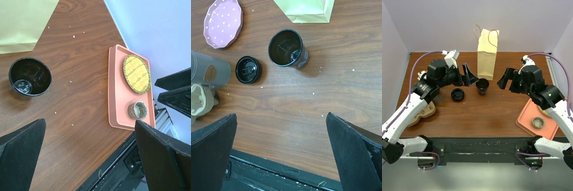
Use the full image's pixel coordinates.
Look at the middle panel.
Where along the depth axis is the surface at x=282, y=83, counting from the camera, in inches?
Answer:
I'd estimate 19.0 in.
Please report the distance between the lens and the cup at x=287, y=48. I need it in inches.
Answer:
Roughly 17.0 in from the viewpoint.
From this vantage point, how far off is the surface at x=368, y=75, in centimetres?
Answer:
The depth is 38.2 cm.
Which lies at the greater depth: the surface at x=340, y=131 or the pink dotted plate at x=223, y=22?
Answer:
The pink dotted plate at x=223, y=22 lies farther out.
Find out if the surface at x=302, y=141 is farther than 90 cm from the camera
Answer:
No
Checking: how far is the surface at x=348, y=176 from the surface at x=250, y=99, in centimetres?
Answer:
That's roughly 45.9 cm.
